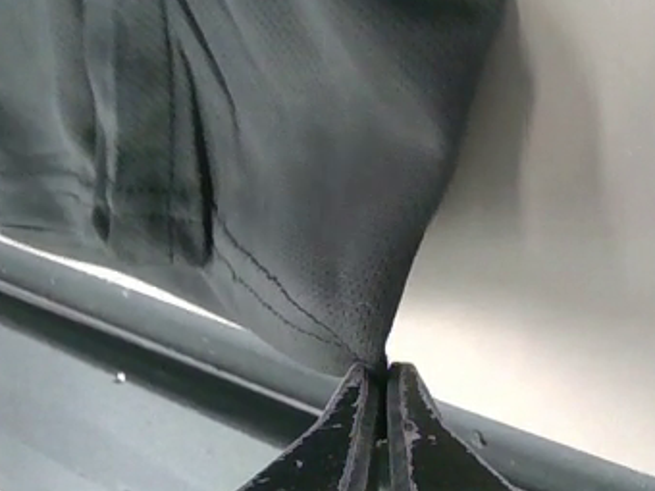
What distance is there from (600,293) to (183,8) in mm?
108

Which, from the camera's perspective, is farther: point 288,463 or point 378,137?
point 378,137

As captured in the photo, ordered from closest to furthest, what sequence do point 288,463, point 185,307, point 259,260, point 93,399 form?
1. point 288,463
2. point 259,260
3. point 185,307
4. point 93,399

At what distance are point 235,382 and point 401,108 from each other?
0.131 meters

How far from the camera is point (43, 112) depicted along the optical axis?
0.207m

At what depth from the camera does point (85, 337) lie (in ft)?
0.921

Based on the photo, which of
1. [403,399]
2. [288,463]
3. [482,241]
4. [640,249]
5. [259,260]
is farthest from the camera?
[259,260]

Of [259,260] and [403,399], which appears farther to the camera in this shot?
[259,260]

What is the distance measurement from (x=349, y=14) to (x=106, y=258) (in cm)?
10.9

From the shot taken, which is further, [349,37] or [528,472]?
[528,472]

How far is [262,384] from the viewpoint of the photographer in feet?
0.781

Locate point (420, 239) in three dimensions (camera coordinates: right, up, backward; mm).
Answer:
(19, 1, -154)

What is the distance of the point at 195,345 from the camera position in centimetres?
25.0

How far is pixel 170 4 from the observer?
0.172 metres

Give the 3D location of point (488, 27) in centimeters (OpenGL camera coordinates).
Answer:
(2.9, 3.9, -13.4)

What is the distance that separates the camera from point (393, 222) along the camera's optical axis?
15.1 cm

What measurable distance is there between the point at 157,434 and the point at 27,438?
9.9 cm

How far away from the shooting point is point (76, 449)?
307mm

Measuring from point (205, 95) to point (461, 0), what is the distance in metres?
0.069

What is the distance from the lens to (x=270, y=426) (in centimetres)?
23.0

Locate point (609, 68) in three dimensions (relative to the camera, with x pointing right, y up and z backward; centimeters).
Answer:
(4.8, 3.0, -12.5)

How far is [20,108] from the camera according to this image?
212 mm

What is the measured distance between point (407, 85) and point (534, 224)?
0.037m
